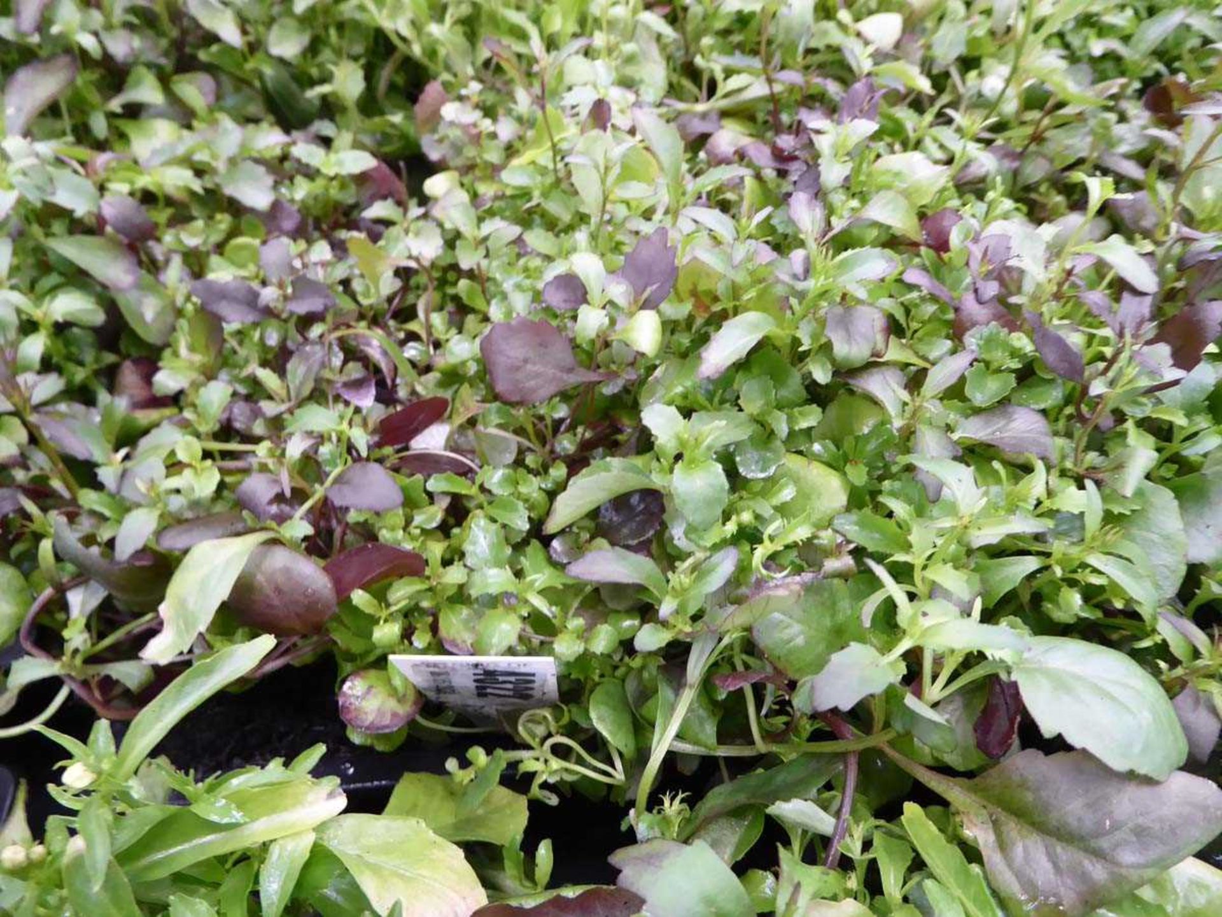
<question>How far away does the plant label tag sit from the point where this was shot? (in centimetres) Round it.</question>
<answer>~20 centimetres</answer>
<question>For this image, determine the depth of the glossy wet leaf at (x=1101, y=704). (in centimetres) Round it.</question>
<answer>~17 centimetres</answer>
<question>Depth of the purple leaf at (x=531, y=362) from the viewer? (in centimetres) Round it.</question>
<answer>~22 centimetres</answer>
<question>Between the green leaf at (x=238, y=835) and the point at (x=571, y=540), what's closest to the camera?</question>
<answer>the green leaf at (x=238, y=835)</answer>
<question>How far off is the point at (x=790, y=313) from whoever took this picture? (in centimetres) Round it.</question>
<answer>~22 centimetres</answer>
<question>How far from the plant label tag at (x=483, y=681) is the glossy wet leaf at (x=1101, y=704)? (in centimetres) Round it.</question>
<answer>~10 centimetres</answer>
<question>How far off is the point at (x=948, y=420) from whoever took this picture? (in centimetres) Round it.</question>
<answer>~21 centimetres</answer>
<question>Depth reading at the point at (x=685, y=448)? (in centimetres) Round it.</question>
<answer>~20 centimetres</answer>
